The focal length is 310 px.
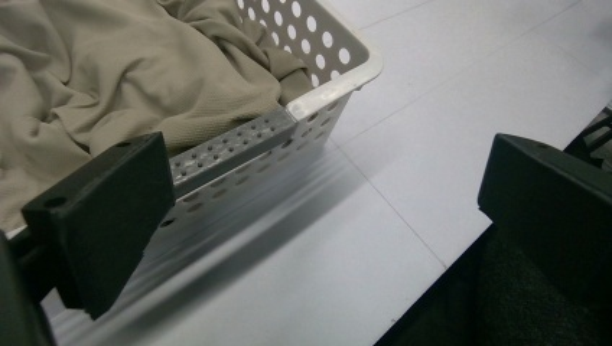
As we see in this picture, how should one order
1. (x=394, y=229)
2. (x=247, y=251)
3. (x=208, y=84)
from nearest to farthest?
(x=208, y=84), (x=247, y=251), (x=394, y=229)

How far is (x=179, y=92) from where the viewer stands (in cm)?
16.5

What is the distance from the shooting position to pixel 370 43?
16.1 cm

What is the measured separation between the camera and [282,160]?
0.20m

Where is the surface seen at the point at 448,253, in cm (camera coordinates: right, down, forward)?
(9.2, 5.2, 20.3)

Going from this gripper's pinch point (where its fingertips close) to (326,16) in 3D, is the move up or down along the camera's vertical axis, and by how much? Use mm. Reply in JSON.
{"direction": "up", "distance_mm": 81}

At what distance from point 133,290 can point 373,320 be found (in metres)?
0.13

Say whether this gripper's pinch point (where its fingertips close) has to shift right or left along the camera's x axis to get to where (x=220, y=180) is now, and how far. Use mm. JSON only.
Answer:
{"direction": "left", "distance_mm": 48}

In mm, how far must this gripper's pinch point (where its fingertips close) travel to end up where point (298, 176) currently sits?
105

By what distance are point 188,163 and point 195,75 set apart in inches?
2.88

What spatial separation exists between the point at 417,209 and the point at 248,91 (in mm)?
137

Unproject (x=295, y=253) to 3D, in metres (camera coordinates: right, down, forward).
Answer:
(-0.007, 0.047, 0.186)

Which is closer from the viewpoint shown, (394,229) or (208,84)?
(208,84)

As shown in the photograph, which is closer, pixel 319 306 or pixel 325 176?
pixel 319 306

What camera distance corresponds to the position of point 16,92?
175 millimetres

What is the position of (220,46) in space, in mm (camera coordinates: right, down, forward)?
(-57, -84, 207)

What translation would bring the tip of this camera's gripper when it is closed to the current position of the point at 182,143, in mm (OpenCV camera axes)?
(-60, -9, 32)

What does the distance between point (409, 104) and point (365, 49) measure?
0.12 m

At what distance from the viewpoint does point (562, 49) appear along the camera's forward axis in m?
0.34

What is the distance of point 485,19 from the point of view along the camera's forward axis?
34.8 cm

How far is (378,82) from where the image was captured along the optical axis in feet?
0.88

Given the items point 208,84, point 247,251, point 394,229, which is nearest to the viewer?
point 208,84

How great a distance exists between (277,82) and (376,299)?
0.467ft

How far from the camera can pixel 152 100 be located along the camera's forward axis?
17.3 centimetres

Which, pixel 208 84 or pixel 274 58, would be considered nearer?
pixel 208 84

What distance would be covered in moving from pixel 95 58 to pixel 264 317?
17.8 cm

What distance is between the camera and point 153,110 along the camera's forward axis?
172mm
